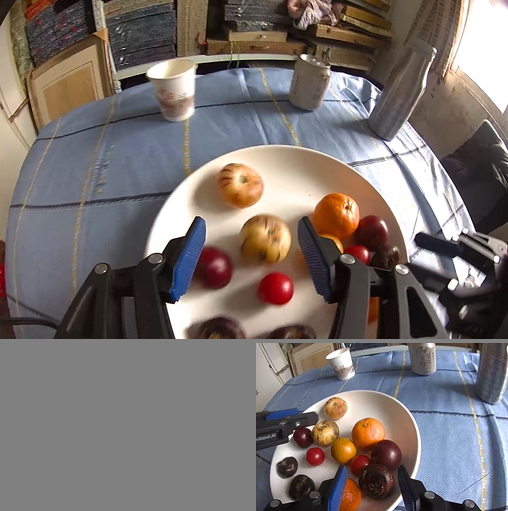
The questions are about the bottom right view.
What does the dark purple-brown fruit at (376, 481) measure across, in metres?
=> 0.037
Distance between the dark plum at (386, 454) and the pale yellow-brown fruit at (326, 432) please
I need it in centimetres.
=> 10.6
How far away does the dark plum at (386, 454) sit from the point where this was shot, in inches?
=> 6.1
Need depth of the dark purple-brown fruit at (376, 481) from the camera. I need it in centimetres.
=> 13.9
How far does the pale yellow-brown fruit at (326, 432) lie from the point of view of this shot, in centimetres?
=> 20.9
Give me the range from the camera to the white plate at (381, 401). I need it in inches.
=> 9.4
